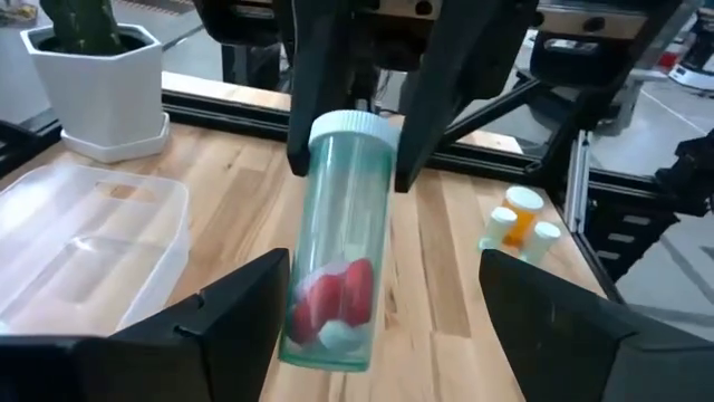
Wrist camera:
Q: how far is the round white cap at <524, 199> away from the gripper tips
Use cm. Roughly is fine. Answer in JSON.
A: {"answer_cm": 39}
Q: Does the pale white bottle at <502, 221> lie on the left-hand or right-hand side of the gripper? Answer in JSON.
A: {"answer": "right"}
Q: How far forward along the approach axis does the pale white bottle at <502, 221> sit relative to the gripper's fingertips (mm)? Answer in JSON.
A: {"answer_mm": 300}
